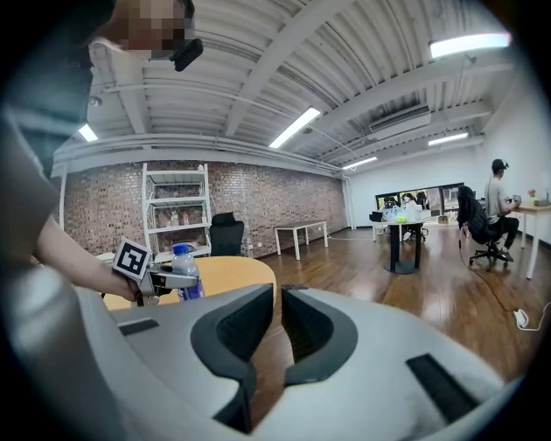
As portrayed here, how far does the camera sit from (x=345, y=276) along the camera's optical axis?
5.514 ft

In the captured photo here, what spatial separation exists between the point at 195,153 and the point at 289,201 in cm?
256.2

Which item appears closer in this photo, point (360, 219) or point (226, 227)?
point (226, 227)

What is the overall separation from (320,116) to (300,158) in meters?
1.29

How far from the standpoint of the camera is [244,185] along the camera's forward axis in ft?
9.46

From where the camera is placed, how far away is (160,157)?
1.89 m

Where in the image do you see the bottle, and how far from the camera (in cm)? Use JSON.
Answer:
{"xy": [191, 290], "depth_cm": 26.5}

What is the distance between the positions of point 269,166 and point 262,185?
576 millimetres

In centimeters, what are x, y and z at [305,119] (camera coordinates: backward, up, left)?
(-157.5, 142.8, -42.2)

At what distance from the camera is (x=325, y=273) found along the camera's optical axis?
1.91 metres

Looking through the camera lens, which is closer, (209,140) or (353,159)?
(209,140)

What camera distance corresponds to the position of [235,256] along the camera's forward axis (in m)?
0.82

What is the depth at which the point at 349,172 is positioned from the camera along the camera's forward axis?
4.45 meters

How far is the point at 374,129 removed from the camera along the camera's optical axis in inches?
80.80

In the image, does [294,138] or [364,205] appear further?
[364,205]

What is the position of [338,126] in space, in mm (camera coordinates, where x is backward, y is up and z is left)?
(-2501, 2179, -1463)

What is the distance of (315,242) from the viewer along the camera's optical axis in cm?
381.1

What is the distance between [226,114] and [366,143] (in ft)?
11.43
